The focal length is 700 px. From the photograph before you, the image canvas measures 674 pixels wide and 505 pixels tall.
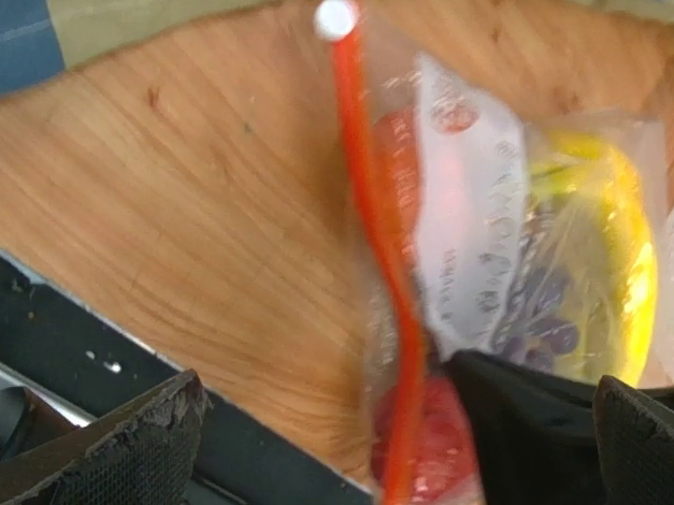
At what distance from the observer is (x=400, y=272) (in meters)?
0.307

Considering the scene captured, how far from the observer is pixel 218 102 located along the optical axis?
0.329 m

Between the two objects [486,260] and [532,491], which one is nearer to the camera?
[532,491]

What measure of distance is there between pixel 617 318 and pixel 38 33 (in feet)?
0.968

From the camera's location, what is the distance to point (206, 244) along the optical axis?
0.330 metres

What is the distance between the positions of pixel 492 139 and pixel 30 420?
218 millimetres

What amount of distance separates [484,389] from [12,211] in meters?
0.200

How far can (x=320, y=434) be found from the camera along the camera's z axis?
369mm

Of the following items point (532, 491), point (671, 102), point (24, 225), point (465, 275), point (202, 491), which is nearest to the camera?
point (532, 491)

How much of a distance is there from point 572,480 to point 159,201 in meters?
0.208

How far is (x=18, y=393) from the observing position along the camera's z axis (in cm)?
18.6

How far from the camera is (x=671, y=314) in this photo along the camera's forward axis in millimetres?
434

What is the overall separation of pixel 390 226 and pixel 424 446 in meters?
0.099

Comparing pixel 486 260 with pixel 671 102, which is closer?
pixel 486 260

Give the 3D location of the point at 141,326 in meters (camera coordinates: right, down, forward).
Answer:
(-0.086, 0.033, 0.317)

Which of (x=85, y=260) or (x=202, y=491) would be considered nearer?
(x=85, y=260)

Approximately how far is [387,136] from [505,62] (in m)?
0.150

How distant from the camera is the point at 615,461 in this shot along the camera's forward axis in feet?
0.417

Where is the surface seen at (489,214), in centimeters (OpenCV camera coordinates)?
(6.9, -1.7, 31.2)

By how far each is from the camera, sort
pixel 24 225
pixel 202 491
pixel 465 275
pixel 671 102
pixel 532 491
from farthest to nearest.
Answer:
pixel 671 102 > pixel 202 491 > pixel 465 275 > pixel 24 225 > pixel 532 491

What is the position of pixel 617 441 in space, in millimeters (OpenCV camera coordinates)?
(53, 36, 126)

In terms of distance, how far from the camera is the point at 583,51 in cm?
45.2

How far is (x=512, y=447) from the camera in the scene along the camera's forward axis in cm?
25.5
